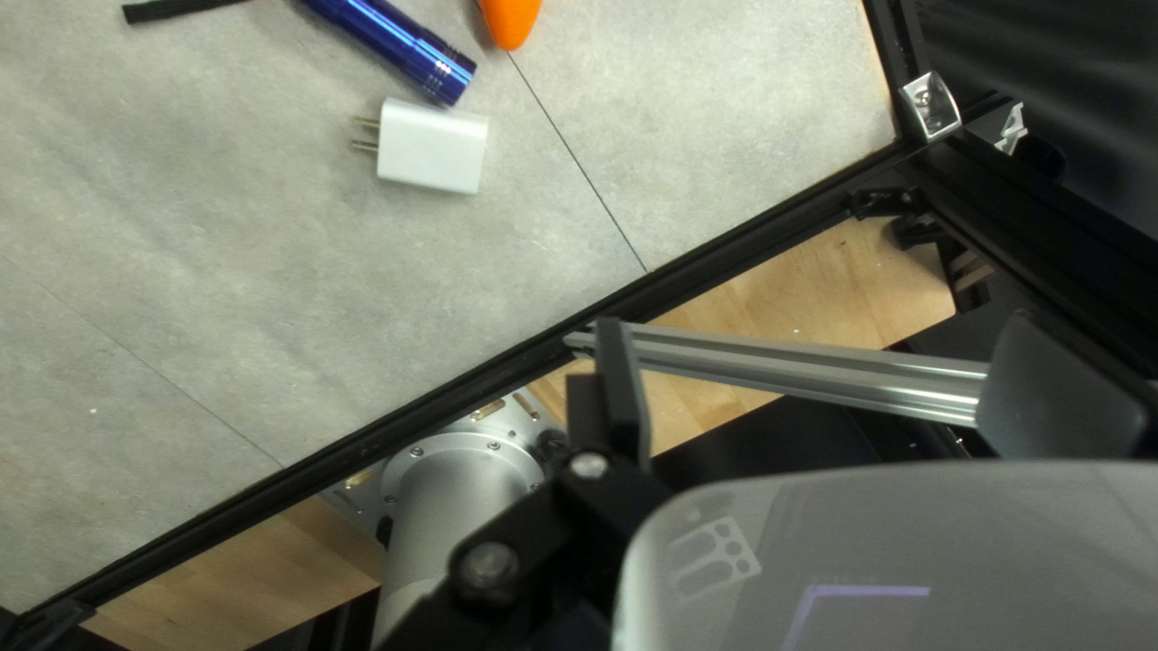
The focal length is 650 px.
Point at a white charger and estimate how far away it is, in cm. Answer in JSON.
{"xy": [428, 147], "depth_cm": 32.5}
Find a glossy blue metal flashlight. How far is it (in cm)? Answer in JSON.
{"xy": [424, 66], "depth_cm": 30.8}
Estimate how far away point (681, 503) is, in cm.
8.1
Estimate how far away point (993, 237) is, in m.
0.29
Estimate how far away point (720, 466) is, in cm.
55.8
